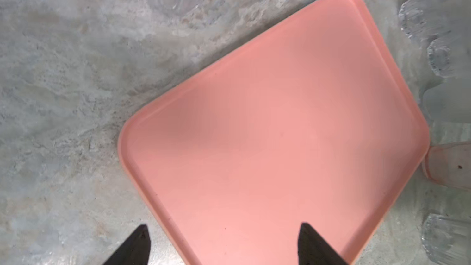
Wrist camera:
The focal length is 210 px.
### If I wanted my jaws lined up with the tray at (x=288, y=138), how far would I slide sideways?
From here, 0.076 meters right.

### How far is the tray beyond where the jaws currently end, along the gripper axis?
Close to 0.150 meters.

